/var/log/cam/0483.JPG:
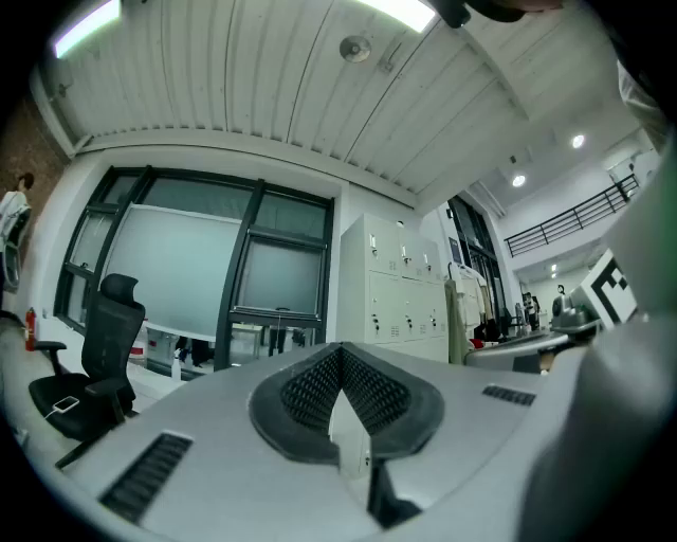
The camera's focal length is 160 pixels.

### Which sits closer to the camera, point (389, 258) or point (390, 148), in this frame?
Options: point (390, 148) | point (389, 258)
point (389, 258)

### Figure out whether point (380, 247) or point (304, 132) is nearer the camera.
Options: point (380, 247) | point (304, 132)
point (380, 247)

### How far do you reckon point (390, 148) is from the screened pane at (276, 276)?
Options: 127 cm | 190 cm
190 cm

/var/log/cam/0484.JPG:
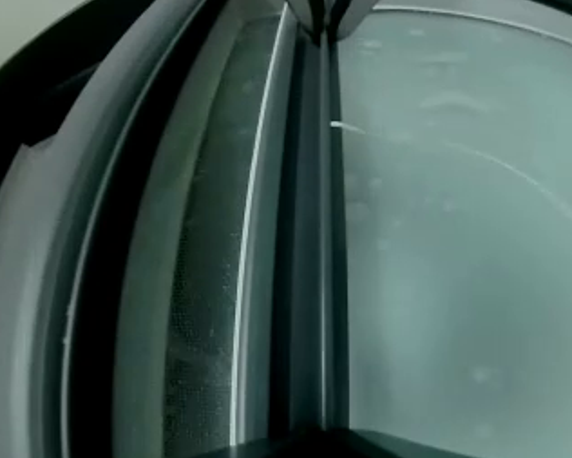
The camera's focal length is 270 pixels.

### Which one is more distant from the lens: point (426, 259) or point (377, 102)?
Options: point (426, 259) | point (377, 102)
point (377, 102)

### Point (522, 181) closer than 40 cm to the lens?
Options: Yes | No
Yes

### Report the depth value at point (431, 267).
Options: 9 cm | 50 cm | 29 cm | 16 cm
16 cm

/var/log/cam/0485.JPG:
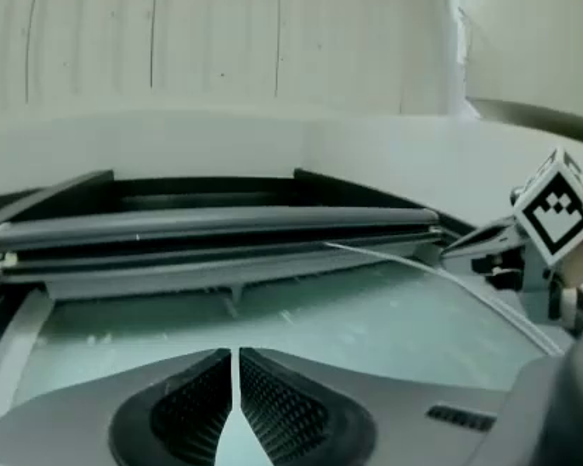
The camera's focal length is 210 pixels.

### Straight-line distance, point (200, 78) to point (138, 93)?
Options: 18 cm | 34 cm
34 cm

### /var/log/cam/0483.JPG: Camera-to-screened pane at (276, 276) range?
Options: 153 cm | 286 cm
153 cm

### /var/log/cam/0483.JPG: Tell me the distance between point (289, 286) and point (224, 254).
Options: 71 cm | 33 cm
71 cm

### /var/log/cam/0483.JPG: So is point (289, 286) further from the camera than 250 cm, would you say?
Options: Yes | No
No

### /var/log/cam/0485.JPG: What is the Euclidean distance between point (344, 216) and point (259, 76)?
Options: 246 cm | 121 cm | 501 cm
121 cm

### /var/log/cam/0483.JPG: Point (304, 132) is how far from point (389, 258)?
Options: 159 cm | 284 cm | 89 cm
159 cm

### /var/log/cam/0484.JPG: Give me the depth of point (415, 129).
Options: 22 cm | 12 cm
22 cm

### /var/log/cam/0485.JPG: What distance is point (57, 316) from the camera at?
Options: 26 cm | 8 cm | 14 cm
14 cm

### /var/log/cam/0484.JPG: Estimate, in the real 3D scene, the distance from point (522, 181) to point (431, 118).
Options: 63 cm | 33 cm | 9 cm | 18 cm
9 cm

